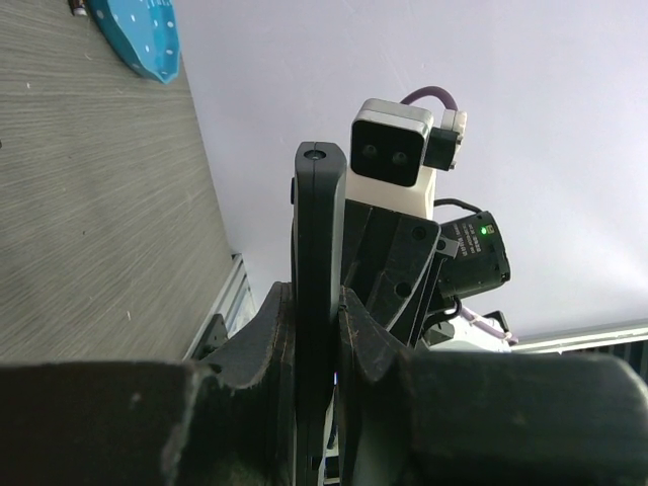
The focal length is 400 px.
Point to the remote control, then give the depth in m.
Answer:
(318, 204), 0.094 m

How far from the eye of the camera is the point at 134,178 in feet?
1.318

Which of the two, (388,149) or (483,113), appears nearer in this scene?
(388,149)

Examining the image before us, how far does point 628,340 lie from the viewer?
2.730 ft

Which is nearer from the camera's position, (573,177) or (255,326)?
(255,326)

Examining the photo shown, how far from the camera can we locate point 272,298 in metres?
0.124

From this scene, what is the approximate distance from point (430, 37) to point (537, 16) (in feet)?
0.569

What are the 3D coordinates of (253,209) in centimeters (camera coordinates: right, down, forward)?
(-13.0, -6.6, 72.6)

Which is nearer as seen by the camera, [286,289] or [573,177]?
[286,289]

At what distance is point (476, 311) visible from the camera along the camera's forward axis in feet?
2.705

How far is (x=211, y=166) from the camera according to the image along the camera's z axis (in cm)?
69.2

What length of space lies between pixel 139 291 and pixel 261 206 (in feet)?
1.216

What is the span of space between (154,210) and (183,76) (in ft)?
0.908

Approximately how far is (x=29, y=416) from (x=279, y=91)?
684 mm

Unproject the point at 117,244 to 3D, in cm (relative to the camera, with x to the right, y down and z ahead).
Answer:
(-18.6, -0.1, 35.4)

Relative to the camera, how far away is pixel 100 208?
1.103 ft

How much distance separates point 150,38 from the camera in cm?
47.2

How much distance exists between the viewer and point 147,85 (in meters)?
0.466
